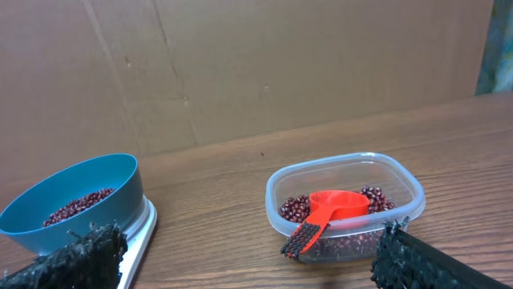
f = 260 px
### Does the end effector have to travel left to line up with the orange scoop at pixel column 333, row 211?
A) No
B) Yes
A

### left or right of the gripper, the blue bowl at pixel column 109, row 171?
A) left
B) right
A

### How deep is the blue bowl relative to the fingertips, in the gripper's pointing direction?
A) 29.2 cm
B) 248.8 cm
C) 121.8 cm
D) 59.6 cm
A

### Would the orange scoop at pixel column 333, row 211 remain out ahead of the end effector after it moves 7.3 cm forward?
A) Yes
B) No
A

